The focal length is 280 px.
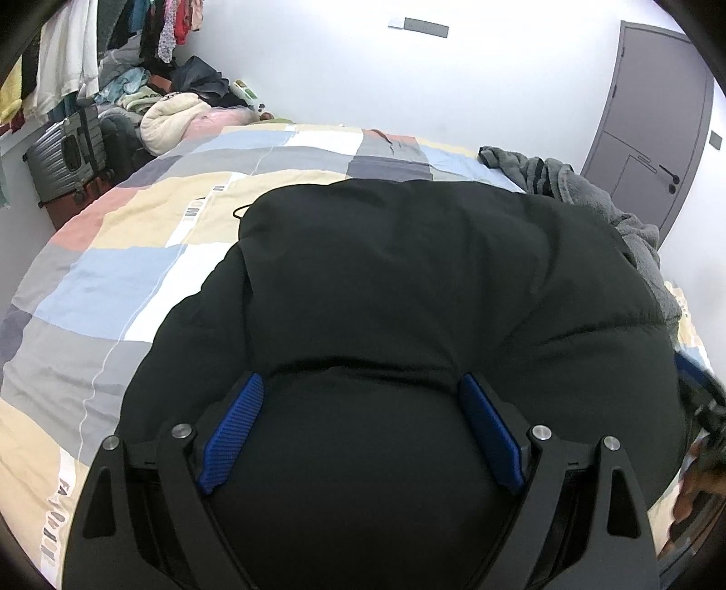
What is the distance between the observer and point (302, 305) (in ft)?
0.418

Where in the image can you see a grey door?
[654,127]

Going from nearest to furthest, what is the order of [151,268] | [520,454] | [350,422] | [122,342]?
[520,454] → [350,422] → [122,342] → [151,268]

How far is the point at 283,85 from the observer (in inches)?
49.30

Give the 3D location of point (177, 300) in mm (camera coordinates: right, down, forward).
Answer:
(-195, 2, 256)

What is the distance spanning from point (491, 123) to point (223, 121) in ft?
5.063

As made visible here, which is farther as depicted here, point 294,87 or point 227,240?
point 294,87

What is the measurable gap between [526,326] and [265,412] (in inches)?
5.06

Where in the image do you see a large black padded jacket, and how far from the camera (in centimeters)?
(431,282), 13.1 centimeters

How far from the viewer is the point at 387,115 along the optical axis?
1392 mm

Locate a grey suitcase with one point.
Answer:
(64, 154)

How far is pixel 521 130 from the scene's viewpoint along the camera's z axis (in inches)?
52.09

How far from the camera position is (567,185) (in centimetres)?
48.2

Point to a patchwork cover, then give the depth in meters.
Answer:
(136,254), 0.294 meters

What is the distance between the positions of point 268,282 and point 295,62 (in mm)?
1711

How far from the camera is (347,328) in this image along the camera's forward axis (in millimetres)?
123

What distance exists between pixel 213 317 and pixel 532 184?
747 mm

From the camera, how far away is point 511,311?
12.6 centimetres

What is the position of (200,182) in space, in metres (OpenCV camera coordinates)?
(-0.298, -0.219, 0.432)

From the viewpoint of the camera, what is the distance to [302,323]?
12.5 centimetres

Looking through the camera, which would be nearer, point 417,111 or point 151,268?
point 151,268
